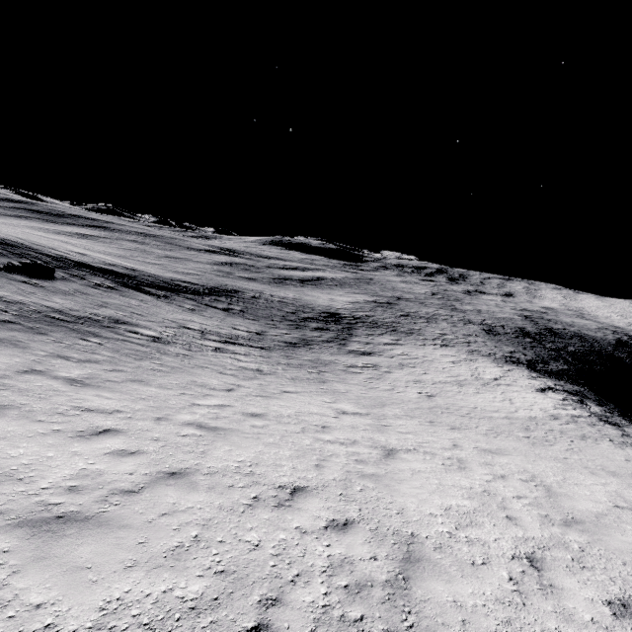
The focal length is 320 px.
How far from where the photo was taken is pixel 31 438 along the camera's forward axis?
220 inches

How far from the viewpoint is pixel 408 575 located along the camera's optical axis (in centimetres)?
445

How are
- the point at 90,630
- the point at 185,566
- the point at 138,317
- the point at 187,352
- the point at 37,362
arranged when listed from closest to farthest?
the point at 90,630
the point at 185,566
the point at 37,362
the point at 187,352
the point at 138,317

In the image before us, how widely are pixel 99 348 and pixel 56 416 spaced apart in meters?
6.76

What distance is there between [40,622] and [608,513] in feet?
35.1

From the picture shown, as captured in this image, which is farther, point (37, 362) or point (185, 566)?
point (37, 362)

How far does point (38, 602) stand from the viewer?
293 cm

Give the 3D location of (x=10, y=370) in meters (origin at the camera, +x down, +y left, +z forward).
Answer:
(1.44, 8.03, 8.30)

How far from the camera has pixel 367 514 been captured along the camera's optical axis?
573cm

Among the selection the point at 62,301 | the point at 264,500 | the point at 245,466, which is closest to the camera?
the point at 264,500

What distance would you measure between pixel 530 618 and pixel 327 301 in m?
44.6

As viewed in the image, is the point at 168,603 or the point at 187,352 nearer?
the point at 168,603

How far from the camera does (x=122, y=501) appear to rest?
4.59 metres

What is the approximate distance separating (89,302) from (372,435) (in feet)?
61.2

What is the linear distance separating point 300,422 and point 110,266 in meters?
30.9

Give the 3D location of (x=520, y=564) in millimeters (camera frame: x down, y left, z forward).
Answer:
(4034, -3328, 5133)

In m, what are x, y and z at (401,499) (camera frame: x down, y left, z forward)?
(3.84, -1.79, 6.62)

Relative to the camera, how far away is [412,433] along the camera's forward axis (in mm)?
11422

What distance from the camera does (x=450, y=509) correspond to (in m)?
6.56

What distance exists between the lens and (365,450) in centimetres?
892

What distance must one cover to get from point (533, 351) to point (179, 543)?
154 feet

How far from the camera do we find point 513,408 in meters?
17.3

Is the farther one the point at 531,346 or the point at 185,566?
the point at 531,346
